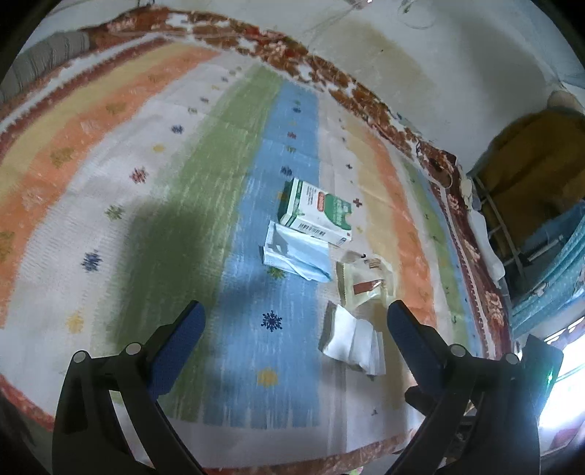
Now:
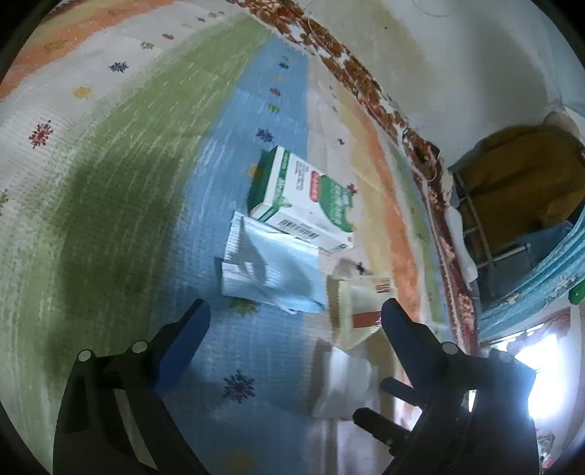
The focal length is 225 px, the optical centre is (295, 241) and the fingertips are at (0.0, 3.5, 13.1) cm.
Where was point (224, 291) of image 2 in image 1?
[265, 262]
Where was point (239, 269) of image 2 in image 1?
[274, 251]
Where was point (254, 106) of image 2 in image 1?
[276, 150]
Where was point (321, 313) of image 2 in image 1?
[330, 283]
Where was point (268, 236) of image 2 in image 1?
[292, 235]
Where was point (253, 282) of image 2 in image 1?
[282, 258]
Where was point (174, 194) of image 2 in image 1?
[233, 211]
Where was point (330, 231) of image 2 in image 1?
[332, 229]
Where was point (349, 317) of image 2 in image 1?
[351, 288]
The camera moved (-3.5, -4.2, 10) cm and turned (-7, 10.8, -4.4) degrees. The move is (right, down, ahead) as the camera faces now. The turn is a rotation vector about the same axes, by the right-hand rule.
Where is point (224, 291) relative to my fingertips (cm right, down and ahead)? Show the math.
Same point in image 1: (265, 262)
Lens distortion: small
Without the rotation = (265, 262) rotated by (7, -10.8, 4.4) degrees = (220, 231)
Disparity in y = 231 − 291 = -60 px
Pixels from centre = 231 − 241 = -10 px
Depth = (focal length × move down − pixels from centre × move ahead) / disparity = (225 × (-4.2) − (-10) × 10) / (-60) = (-945 − (-100)) / (-60) = -845 / (-60) = 14.1 cm
Right of the camera ≈ -4.7 cm
Down from the camera ≈ 3.3 cm
From the fingertips = (right, down, depth) − fingertips = (-4.7, 3.3, 14.1) − (0.0, 3.5, 13.1) = (-4.7, -0.2, 1.0) cm
Between the fingers? maybe
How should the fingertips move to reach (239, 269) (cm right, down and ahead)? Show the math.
Same point in image 1: (274, 251)
Lens distortion: small
Without the rotation = (274, 251) rotated by (7, -10.8, 4.4) degrees = (230, 220)
Disparity in y = 220 − 269 = -49 px
Pixels from centre = 220 − 241 = -21 px
Depth = (focal length × move down − pixels from centre × move ahead) / disparity = (225 × (-4.2) − (-21) × 10) / (-49) = (-945 − (-210)) / (-49) = -735 / (-49) = 15.0 cm
Right of the camera ≈ -3.9 cm
Down from the camera ≈ 1.9 cm
From the fingertips = (right, down, depth) − fingertips = (-3.9, 1.9, 15.0) − (0.0, 3.5, 13.1) = (-3.9, -1.6, 1.9) cm
Between the fingers? no
